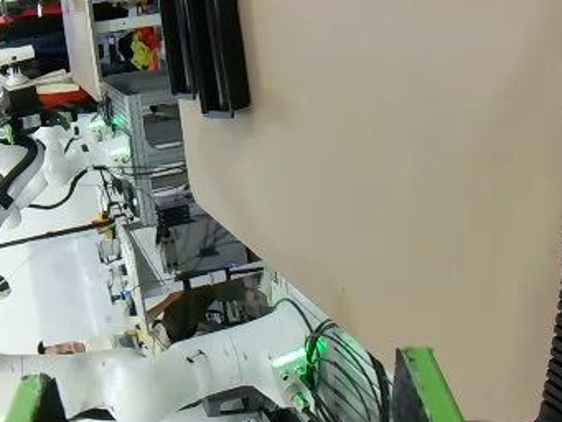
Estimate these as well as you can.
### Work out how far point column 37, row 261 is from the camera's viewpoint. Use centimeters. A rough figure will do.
The camera is 277cm from point column 37, row 261.

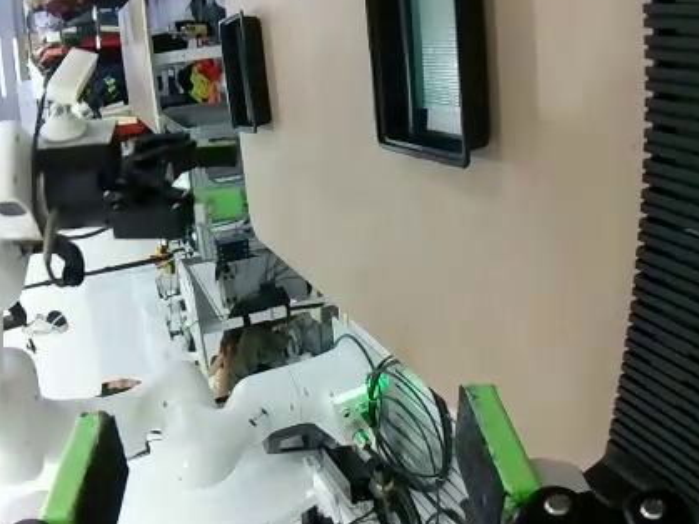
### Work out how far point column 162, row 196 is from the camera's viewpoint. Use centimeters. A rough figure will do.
The camera is 46cm from point column 162, row 196.

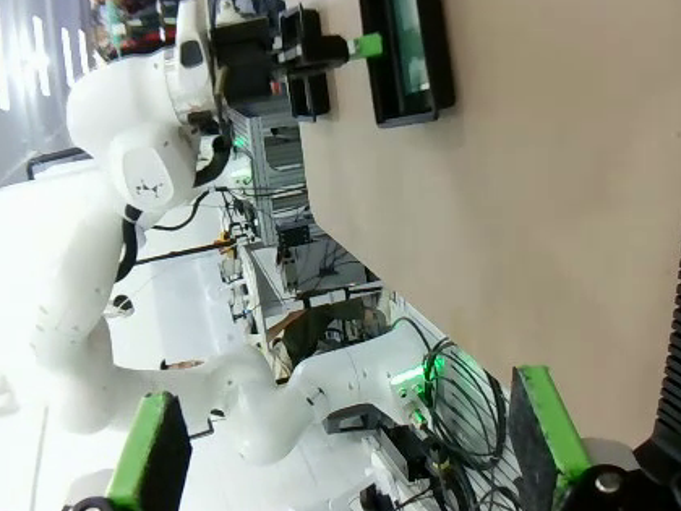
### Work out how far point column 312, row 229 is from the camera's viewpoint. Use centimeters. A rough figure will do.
The camera is 279cm from point column 312, row 229.

